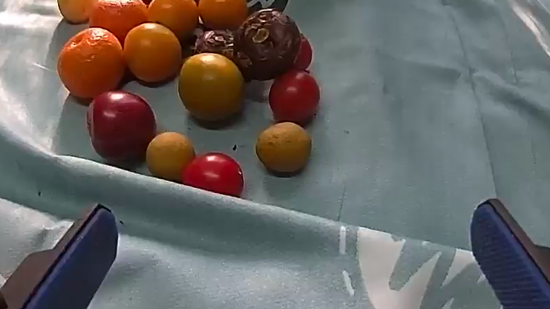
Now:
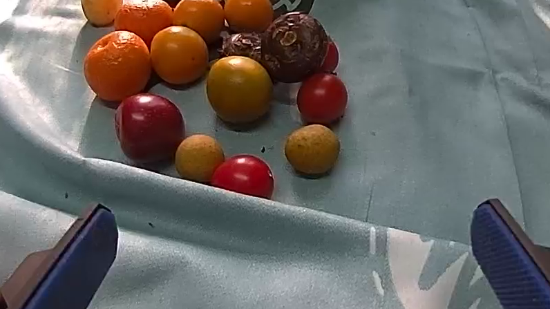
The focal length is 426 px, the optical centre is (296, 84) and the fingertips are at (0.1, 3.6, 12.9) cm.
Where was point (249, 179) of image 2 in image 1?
[219, 177]
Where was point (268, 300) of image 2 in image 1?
[237, 299]
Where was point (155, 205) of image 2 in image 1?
[126, 203]
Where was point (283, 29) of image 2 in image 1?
[255, 26]
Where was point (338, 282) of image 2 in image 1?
[308, 281]
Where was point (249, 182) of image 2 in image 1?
[219, 180]
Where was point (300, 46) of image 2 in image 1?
[273, 44]
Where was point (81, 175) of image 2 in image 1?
[54, 173]
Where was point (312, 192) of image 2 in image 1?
[283, 191]
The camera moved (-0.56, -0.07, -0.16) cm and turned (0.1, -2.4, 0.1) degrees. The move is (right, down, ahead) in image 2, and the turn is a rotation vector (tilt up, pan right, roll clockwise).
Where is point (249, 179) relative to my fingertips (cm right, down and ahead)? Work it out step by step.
In image 1: (219, 177)
Lens distortion: small
Without the rotation = (219, 177) rotated by (-0.1, 2.4, -0.1) degrees = (237, 177)
Shift in x = 237 − 249 = -12 px
Pixels from centre = 237 − 296 = -59 px
Depth = (focal length × move right − pixels from centre × move ahead) / shift = (426 × (-0.56) − (-59) × (-0.16)) / (-12) = (-238.56 − 9.44) / (-12) = -248 / (-12) = 20.7 cm
Right of the camera = (x − centre x) × depth / focal length = (249 − 296) × 20.7 / 426 = -2.3 cm
Down from the camera = (y − centre y) × depth / focal length = (179 − 84) × 20.7 / 426 = 4.6 cm
Offset = (right, down, depth) − fingertips = (-2.3, 4.6, 20.7) − (0.1, 3.6, 12.9) = (-2.4, 1.0, 7.8) cm
Between the fingers? no
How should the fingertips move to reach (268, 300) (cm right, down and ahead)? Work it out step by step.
In image 1: (237, 299)
Lens distortion: too large to triangulate
Depth ≈ 15.6 cm
Right of the camera ≈ -1.1 cm
Down from the camera ≈ 8.7 cm
Offset = (right, down, depth) − fingertips = (-1.1, 8.7, 15.6) − (0.1, 3.6, 12.9) = (-1.2, 5.1, 2.7) cm
Between the fingers? no
